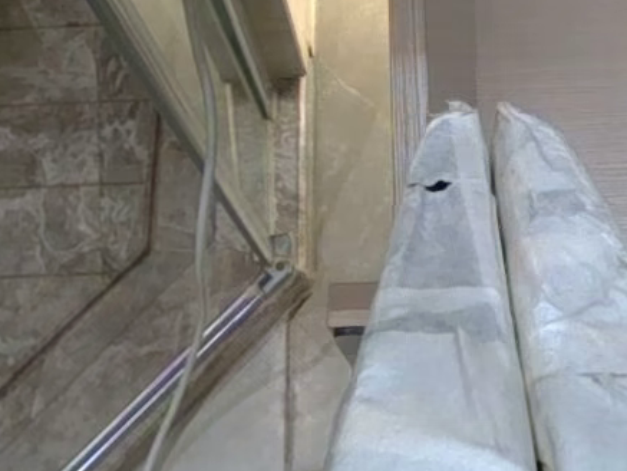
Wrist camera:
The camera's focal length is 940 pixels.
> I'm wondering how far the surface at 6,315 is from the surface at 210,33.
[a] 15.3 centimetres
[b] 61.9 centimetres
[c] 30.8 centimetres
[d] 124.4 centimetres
c
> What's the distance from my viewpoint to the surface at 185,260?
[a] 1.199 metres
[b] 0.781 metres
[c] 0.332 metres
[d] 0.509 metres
b
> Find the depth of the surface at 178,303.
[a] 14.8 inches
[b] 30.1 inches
b
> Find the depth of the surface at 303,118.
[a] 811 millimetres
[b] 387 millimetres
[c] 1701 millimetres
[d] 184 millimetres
a
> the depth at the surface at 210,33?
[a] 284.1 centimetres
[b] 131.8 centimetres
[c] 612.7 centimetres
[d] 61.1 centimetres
d
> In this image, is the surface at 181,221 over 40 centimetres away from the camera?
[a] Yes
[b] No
a
